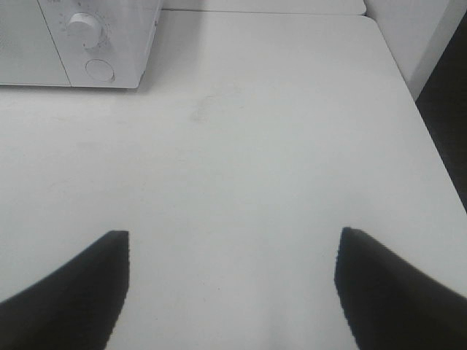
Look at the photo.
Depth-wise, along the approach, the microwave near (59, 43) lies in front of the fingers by 0.383 m.
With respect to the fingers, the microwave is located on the left.
